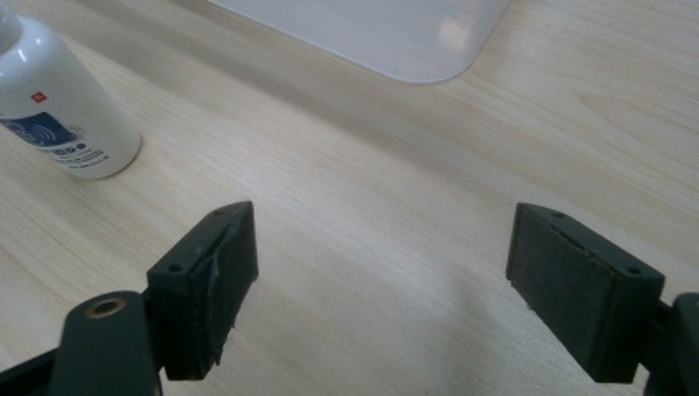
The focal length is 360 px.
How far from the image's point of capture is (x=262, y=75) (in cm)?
16.5

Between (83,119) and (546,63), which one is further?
(546,63)

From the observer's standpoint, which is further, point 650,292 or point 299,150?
point 299,150

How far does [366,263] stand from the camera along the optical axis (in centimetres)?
12.5

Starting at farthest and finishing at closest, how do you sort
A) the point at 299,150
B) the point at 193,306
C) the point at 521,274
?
the point at 299,150, the point at 521,274, the point at 193,306

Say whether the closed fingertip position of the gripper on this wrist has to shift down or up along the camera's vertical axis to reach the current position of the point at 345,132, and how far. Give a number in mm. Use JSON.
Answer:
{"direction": "up", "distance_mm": 34}

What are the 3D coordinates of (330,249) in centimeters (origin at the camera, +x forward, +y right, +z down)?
(12.8, -0.7, 1.9)

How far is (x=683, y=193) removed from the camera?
0.135 m

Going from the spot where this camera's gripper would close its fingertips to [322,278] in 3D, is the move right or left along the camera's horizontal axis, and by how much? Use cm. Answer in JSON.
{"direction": "left", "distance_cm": 1.8}

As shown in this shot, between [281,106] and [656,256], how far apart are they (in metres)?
0.154

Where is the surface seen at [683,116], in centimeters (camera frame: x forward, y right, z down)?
(15.0, 14.1, -3.4)

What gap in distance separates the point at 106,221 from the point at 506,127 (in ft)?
0.534

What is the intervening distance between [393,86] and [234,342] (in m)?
0.121

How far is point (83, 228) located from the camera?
133mm

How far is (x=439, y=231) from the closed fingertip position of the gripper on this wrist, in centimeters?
3.0

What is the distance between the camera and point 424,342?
0.373 feet

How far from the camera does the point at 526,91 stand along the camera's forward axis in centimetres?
15.8

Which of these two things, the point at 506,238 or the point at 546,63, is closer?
the point at 506,238

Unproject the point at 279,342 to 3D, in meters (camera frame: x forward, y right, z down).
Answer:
(0.115, -0.022, 0.046)

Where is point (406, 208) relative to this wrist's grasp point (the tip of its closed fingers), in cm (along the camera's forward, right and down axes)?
(2.2, 1.3, -0.2)

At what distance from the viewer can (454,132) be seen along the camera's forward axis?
0.149m

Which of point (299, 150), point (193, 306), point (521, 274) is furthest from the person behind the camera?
point (299, 150)

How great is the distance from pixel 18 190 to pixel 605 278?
0.635 ft

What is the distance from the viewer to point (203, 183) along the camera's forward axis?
0.460 ft

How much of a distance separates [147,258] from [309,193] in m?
0.062

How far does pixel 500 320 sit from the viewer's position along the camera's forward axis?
0.116 metres

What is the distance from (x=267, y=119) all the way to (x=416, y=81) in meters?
0.068
